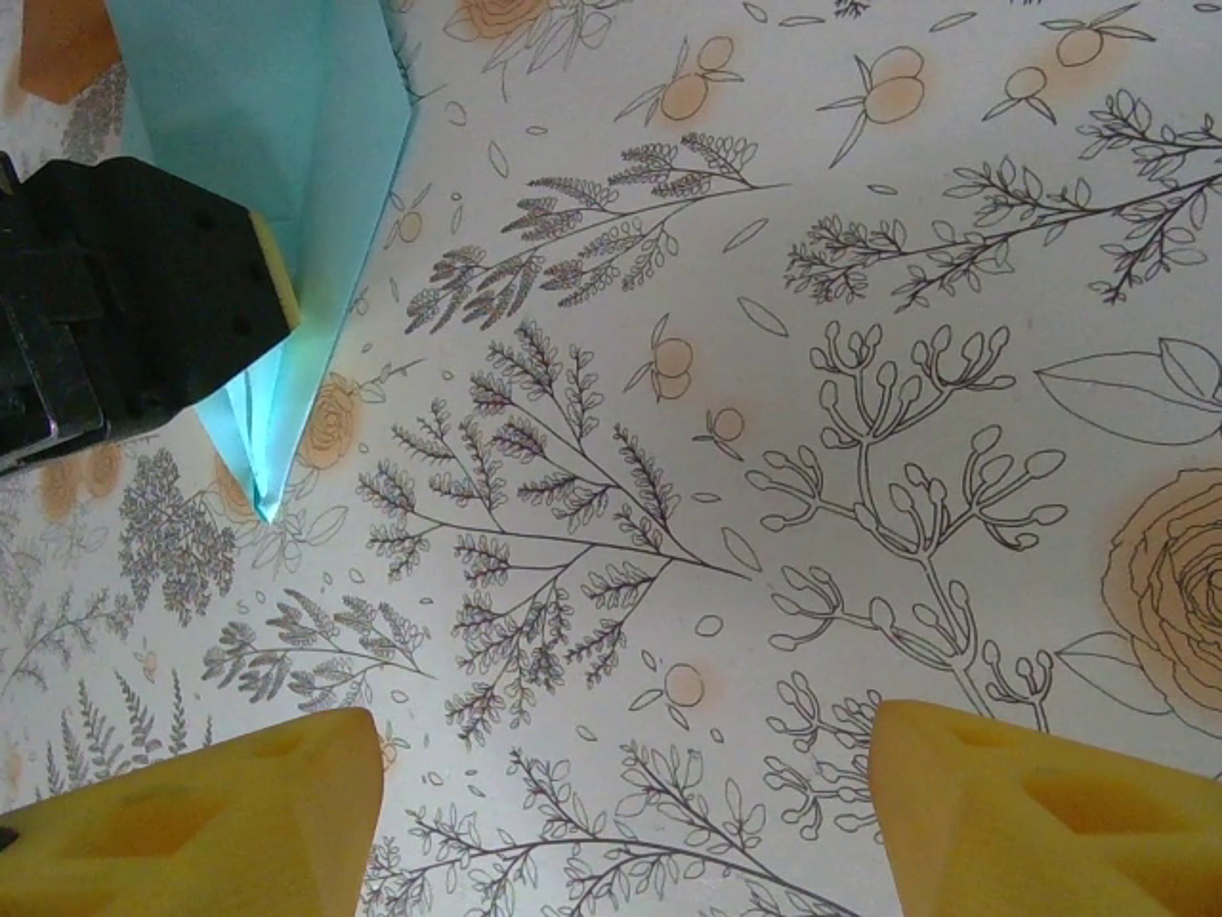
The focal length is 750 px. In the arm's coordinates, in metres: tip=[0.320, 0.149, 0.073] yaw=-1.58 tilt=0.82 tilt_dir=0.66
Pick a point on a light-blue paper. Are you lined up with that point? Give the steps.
Light-blue paper: pixel (273, 104)
Going straight down, the gripper lands at: (796, 685)
Offset right in the picture ≈ -0.167 m
Offset up in the picture ≈ 0.182 m
Picture right, in the arm's axes = (cos(yaw), sin(yaw)) = (cos(-1.58), sin(-1.58)) = (-0.009, -1.000)
Picture up, in the arm's axes = (-sin(yaw), cos(yaw)) = (1.000, -0.009)
Move = offset right × picture right + offset up × picture up = -0.167 × (-0.009, -1.000) + 0.182 × (1.000, -0.009) = (0.184, 0.165) m
Goal = tip + move = (0.320, 0.149) + (0.184, 0.165) = (0.504, 0.314) m
Distance to move = √(0.184² + 0.165²) = 0.247 m
Lined up (within 0.02 m)? 0.247 ≥ 0.02, so no
